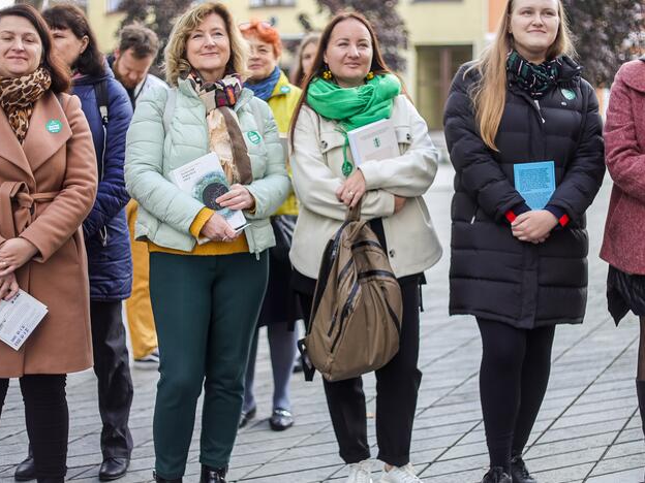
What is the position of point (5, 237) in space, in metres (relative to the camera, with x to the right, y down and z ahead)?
(-1.22, -0.01, 4.19)

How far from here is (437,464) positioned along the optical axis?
197 inches

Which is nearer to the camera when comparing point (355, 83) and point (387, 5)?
point (355, 83)

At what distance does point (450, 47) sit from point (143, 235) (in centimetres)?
3386

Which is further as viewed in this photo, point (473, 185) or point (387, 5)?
point (387, 5)

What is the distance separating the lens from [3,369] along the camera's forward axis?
414 cm

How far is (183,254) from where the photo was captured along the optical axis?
440 cm

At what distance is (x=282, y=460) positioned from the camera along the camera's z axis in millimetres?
5142

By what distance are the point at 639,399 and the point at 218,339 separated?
1779 millimetres

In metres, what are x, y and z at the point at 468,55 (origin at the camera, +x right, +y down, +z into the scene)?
(5.06, -6.45, 37.43)

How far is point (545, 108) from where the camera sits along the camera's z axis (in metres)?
4.45

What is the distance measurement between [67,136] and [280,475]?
5.91 feet

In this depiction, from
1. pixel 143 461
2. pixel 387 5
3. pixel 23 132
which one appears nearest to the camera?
pixel 23 132

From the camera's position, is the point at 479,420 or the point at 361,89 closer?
the point at 361,89

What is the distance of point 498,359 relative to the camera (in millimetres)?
4490

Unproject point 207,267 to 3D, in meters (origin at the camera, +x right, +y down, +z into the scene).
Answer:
(-0.47, 0.11, 4.43)

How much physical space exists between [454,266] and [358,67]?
94 cm

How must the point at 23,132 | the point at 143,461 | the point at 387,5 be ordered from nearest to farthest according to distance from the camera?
the point at 23,132
the point at 143,461
the point at 387,5

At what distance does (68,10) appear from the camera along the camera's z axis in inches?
196

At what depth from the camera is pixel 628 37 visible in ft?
55.2

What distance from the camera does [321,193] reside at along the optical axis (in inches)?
179

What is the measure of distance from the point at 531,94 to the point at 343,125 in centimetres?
80

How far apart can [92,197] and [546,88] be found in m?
1.91
